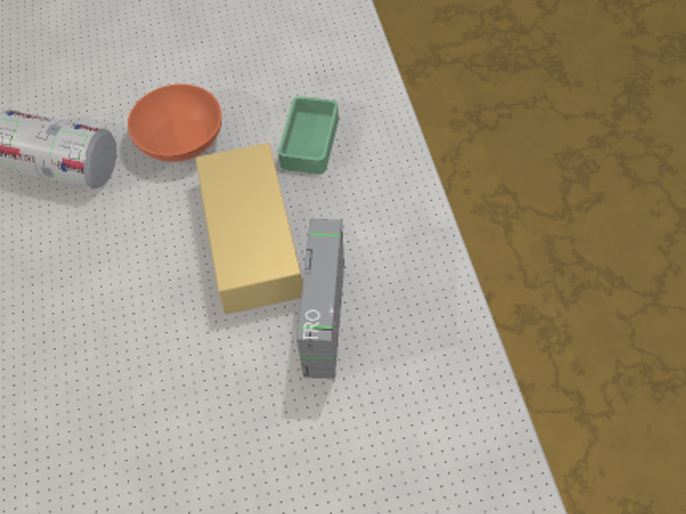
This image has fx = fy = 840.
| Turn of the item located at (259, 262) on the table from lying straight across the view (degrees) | 77 |
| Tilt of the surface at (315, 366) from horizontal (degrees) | 90 |
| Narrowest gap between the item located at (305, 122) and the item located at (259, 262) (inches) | 0.3 |
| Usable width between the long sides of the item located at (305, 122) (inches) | 1.8 |
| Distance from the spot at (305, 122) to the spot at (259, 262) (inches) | 8.8 |
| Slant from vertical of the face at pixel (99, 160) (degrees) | 0 |
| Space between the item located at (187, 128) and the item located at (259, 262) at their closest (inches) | 0.6 |
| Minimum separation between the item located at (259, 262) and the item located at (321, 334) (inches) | 0.3 |
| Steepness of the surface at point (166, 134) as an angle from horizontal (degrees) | 1 |
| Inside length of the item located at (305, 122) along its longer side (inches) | 3.2 |
